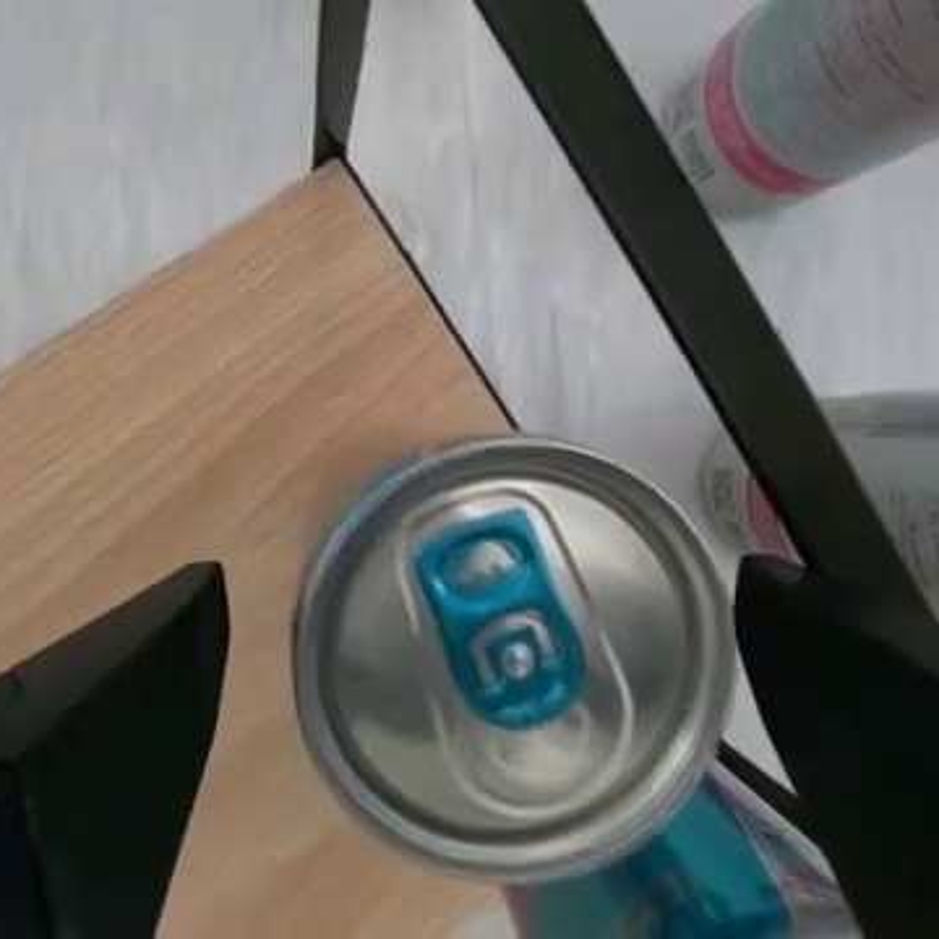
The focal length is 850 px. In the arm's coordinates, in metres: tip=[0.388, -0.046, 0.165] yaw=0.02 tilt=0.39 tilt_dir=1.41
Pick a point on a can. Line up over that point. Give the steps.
Can: at (515, 635)
Spot straight below the gripper: (480, 615)
Error right in the image ≈ 0.002 m
Error up in the image ≈ -0.001 m
Image right, in the arm's axes = (cos(yaw), sin(yaw)) = (cos(0.02), sin(0.02)) = (1.000, 0.020)
Image up, in the arm's axes = (-sin(yaw), cos(yaw)) = (-0.020, 1.000)
Move = error right × image right + error up × image up = 0.002 × (1.000, 0.020) + (-0.001) × (-0.020, 1.000) = (0.002, -0.001) m
New position = tip + move = (0.388, -0.046) + (0.002, -0.001) = (0.390, -0.047) m
Length of the move = √(0.002² + (-0.001)²) = 0.002 m
Lined up already (within 0.02 m)? 0.002 < 0.02, so yes
